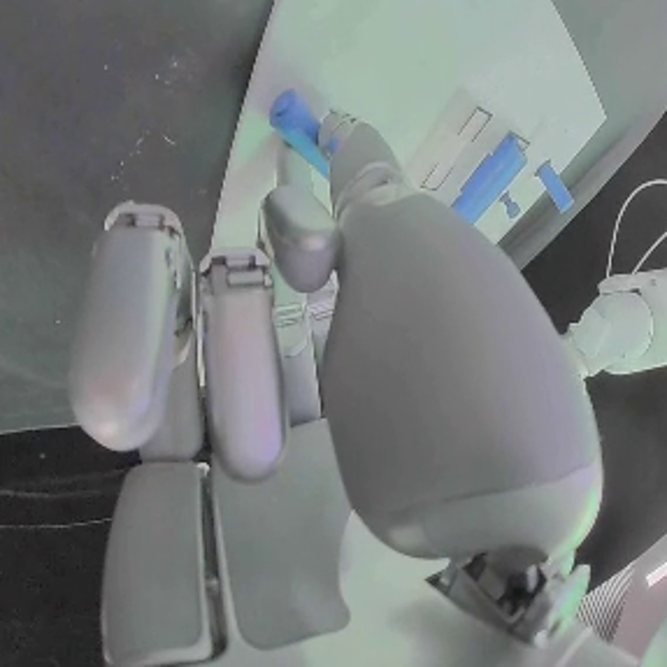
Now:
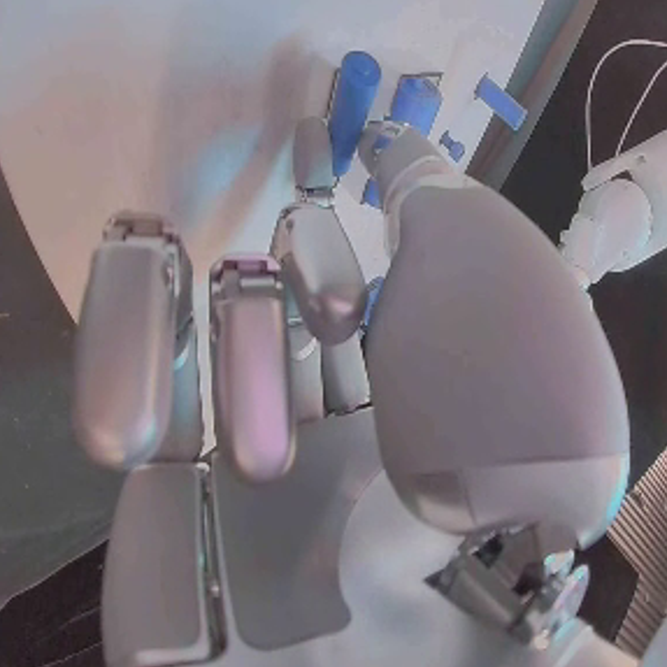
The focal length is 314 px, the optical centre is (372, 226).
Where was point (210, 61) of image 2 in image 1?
[417, 57]
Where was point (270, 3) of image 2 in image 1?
[460, 42]
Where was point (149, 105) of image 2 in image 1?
[376, 61]
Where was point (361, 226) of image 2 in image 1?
hidden
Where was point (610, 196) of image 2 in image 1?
[620, 304]
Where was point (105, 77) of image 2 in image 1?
[365, 25]
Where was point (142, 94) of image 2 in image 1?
[377, 51]
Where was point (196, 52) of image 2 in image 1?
[414, 46]
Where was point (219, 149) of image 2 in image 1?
[391, 117]
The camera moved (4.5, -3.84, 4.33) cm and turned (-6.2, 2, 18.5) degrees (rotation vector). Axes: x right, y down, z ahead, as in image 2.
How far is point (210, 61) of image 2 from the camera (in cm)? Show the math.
In image 1: (417, 57)
Lens distortion: too large to triangulate
Depth ≈ 8.8 cm
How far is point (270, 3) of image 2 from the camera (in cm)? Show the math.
In image 1: (460, 42)
Lens distortion: too large to triangulate
Depth ≈ 9.2 cm
